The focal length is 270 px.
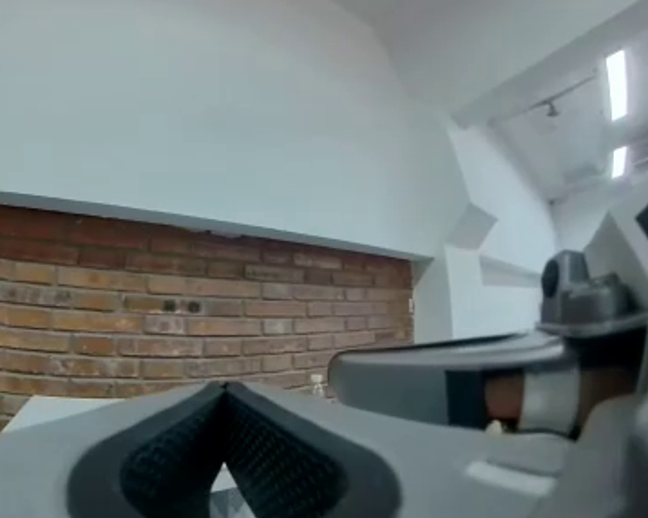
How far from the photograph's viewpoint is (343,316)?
107.9cm

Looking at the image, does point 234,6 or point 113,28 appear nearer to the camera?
point 113,28

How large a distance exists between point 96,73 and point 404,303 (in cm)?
150.7

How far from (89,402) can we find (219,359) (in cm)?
43.4

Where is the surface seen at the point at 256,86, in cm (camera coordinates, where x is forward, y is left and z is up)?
(84.7, 20.2, 61.4)

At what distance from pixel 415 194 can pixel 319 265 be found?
647 millimetres

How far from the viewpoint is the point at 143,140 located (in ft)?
1.832

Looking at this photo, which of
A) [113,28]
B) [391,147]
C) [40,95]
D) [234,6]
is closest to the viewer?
[40,95]

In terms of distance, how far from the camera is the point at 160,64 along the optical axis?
0.621 m

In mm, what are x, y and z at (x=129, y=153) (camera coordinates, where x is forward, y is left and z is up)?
(528, 464, 274)

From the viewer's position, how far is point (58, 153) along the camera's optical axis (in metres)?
0.407

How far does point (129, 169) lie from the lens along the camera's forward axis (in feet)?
1.716

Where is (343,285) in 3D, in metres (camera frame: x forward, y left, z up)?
(1.106, -0.076, -0.103)

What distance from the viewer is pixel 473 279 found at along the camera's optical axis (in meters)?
1.461

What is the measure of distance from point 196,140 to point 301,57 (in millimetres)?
740

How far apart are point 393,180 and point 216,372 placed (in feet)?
3.494

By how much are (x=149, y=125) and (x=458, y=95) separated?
4.909 feet

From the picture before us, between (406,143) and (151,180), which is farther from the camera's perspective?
(406,143)

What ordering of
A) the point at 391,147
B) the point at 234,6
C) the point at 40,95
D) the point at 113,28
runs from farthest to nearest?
the point at 391,147 → the point at 234,6 → the point at 113,28 → the point at 40,95

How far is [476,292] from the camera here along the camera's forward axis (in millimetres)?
1465

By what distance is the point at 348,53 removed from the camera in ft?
4.387

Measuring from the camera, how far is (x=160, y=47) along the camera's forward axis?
2.064 feet

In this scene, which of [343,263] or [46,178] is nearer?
[46,178]
